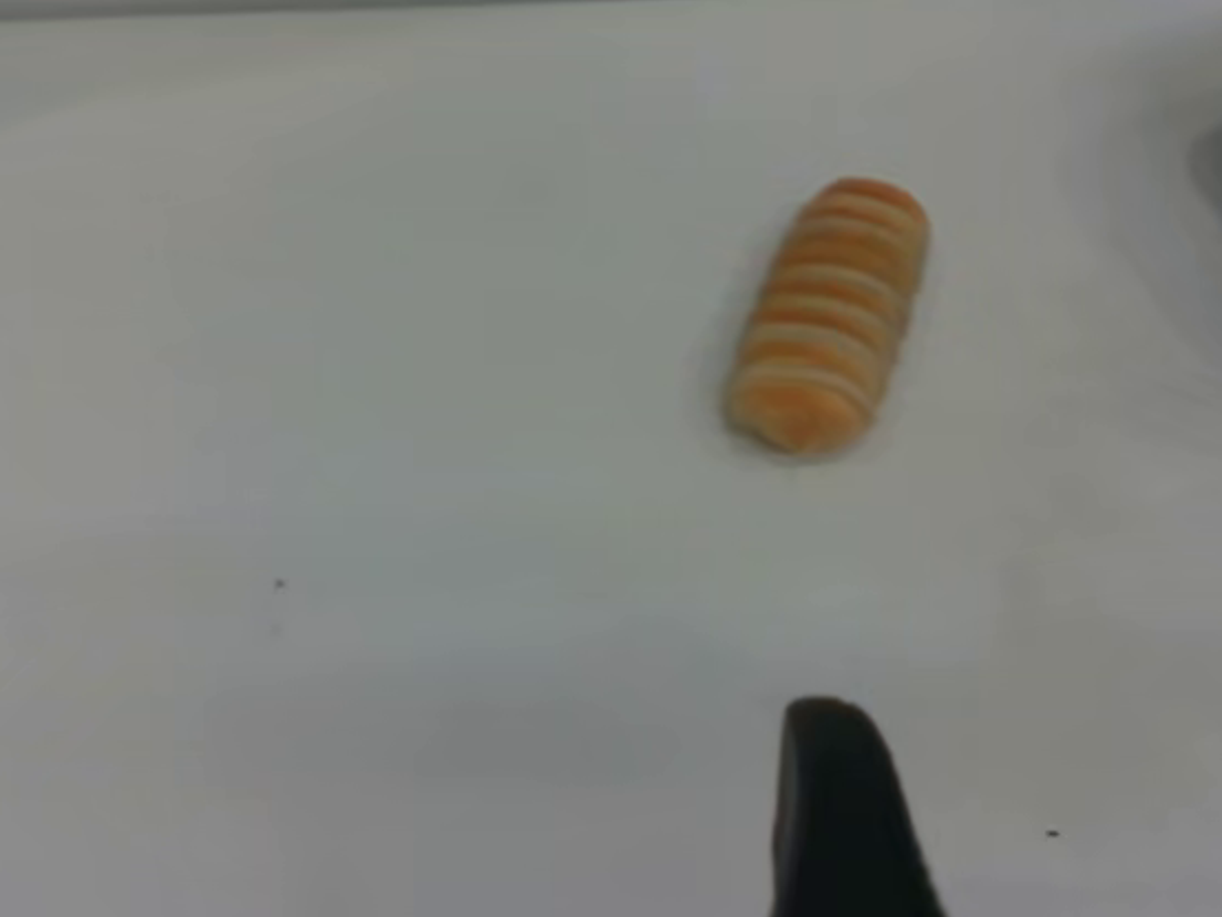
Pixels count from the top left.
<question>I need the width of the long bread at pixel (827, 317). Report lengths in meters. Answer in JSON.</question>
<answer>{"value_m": 0.064}</answer>
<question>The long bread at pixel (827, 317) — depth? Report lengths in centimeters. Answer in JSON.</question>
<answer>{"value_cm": 56.1}</answer>
